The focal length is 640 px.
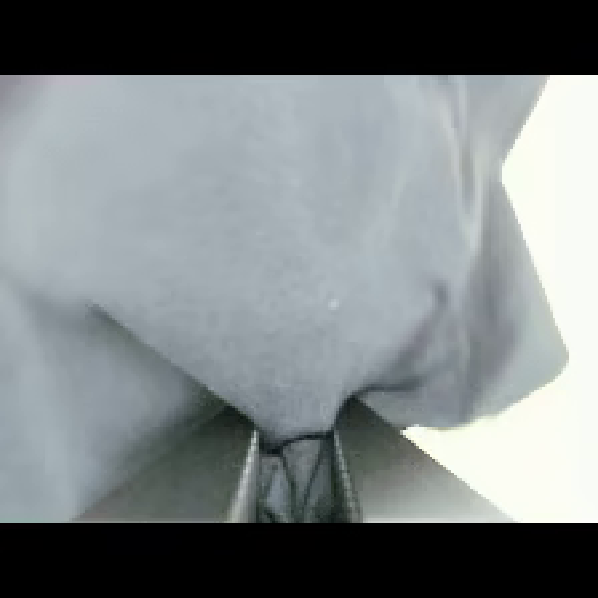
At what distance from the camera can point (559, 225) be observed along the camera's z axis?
1.029ft

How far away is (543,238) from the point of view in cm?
31.3

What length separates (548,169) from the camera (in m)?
0.314

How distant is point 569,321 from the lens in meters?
0.311

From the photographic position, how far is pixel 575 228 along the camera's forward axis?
0.314 m
